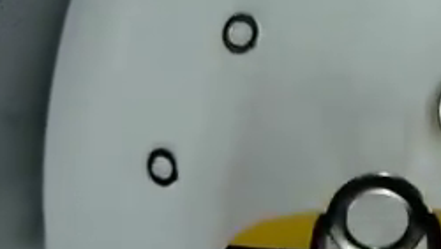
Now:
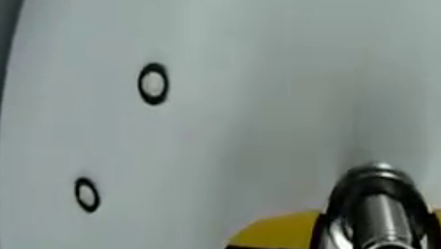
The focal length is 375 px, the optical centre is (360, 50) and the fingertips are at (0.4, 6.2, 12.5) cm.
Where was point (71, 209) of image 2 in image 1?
[143, 186]
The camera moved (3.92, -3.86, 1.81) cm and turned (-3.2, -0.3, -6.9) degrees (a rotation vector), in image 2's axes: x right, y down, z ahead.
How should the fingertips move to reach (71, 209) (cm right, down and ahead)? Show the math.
Same point in image 1: (143, 186)
Lens distortion: too large to triangulate
Depth ≈ 14.5 cm
Right of the camera ≈ -15.7 cm
Down from the camera ≈ 8.6 cm
From the fingertips = (right, down, depth) - fingertips = (-15.7, 8.6, 14.5) - (0.4, 6.2, 12.5) = (-16.1, 2.4, 2.0) cm
Would closing now pinch that exact spot? no
